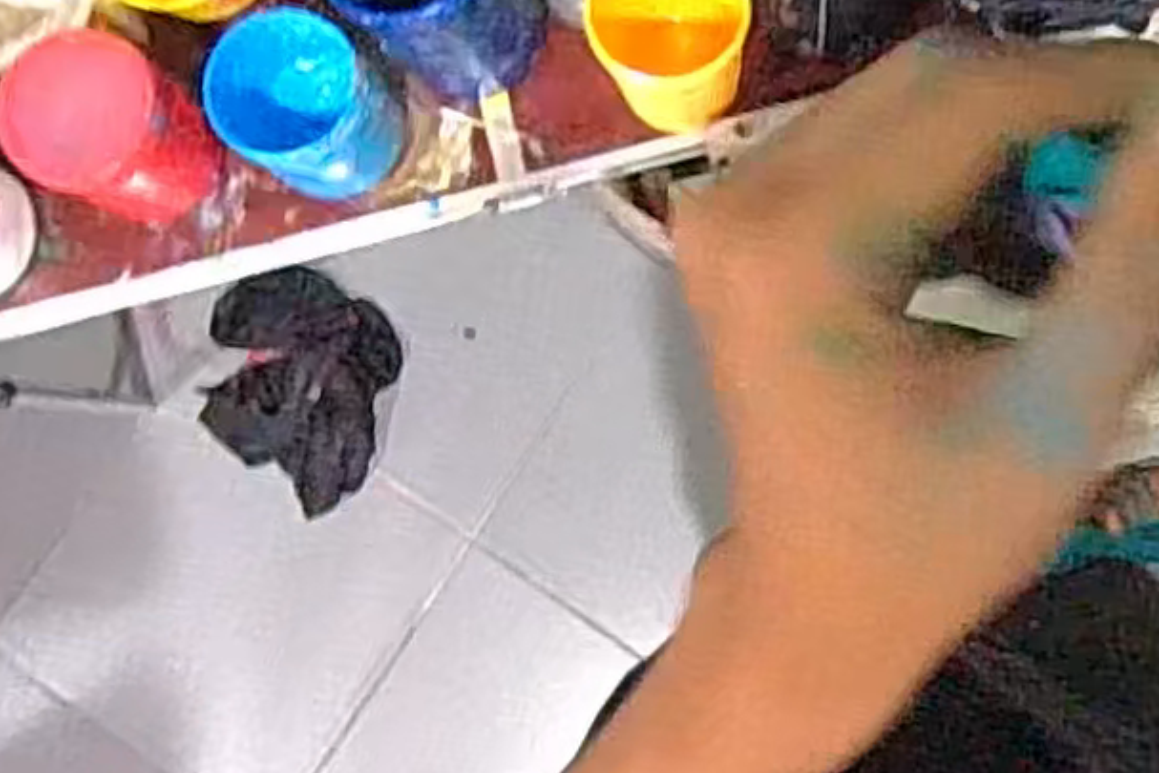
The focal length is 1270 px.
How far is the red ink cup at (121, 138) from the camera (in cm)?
75.2
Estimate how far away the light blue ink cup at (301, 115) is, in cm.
75.8
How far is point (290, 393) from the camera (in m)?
1.403
